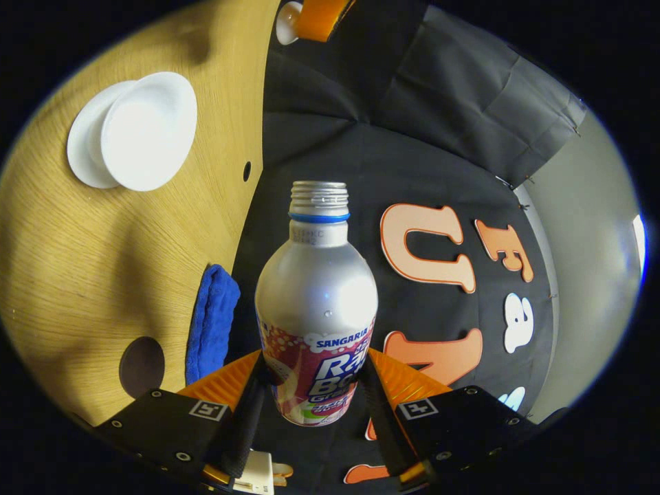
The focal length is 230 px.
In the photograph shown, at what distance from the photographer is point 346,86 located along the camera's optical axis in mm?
564

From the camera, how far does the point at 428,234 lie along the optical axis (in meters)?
0.621

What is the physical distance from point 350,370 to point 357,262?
6.2 cm

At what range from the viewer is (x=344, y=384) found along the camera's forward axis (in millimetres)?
97

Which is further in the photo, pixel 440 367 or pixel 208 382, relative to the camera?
pixel 440 367

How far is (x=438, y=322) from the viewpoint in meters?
0.510

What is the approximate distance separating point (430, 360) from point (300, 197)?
1.891 ft

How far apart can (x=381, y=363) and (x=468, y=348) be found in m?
0.594

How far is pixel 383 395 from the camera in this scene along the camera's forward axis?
0.248 feet

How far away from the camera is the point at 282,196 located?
58.0 cm

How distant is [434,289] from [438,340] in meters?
0.157

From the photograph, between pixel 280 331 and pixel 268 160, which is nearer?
pixel 280 331

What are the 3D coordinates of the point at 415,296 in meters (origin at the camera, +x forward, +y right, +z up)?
(0.532, 0.223, -0.142)

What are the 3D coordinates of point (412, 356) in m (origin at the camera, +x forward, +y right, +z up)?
(0.458, 0.210, -0.299)

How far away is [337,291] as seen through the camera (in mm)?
79

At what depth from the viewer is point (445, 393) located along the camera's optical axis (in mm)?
64

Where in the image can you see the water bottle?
(316, 302)
